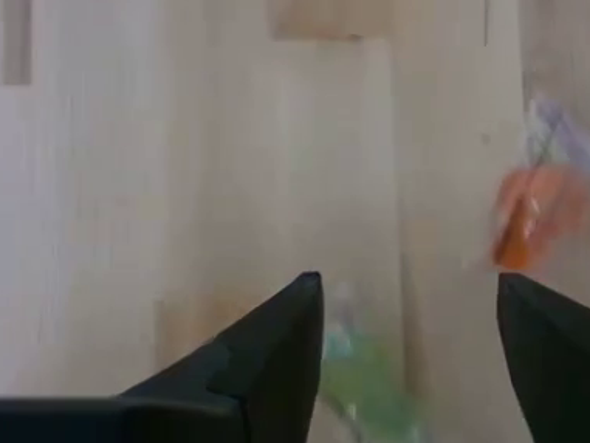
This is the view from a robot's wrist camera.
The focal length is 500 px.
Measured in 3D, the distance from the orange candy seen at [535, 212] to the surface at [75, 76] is 16.8 centimeters.
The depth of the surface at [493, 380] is 16.7 centimeters.
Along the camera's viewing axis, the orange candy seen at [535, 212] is 15.3 centimeters out.
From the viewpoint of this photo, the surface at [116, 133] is 18.9 centimeters away.
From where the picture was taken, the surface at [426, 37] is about 17.2 centimeters away.
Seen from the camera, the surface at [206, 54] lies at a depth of 18.4 centimeters.
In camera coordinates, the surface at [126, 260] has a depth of 18.8 centimeters.
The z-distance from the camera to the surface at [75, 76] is 19.2 centimeters.
